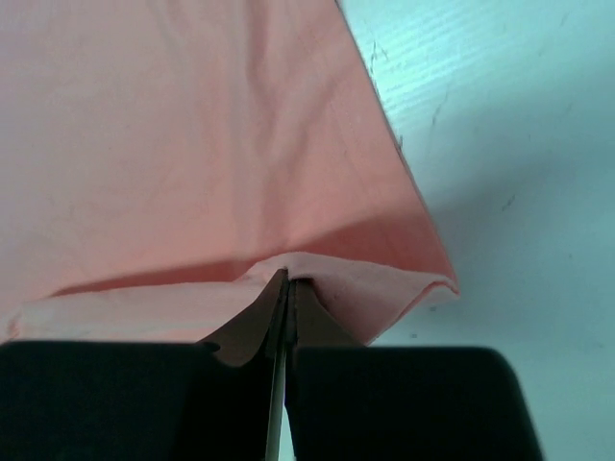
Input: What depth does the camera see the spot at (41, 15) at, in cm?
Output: 23.6 cm.
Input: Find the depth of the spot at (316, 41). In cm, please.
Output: 19.2 cm.
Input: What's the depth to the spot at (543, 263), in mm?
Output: 191 mm.
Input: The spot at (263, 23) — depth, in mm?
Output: 197 mm.
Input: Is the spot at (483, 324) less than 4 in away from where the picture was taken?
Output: Nope.
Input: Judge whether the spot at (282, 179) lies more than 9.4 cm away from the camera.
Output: Yep.
